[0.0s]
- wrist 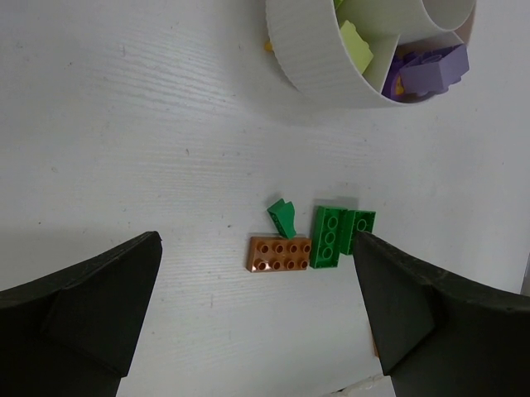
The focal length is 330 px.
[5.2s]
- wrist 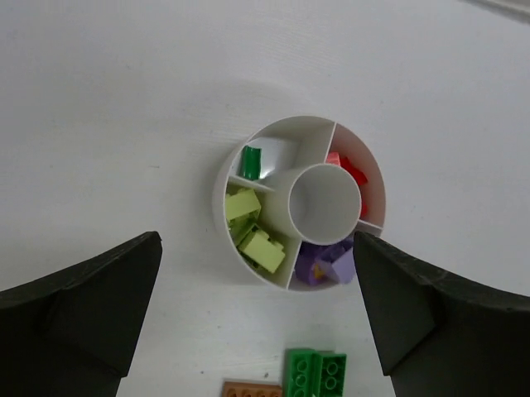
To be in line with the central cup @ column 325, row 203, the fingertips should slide 0.06 m to the right.
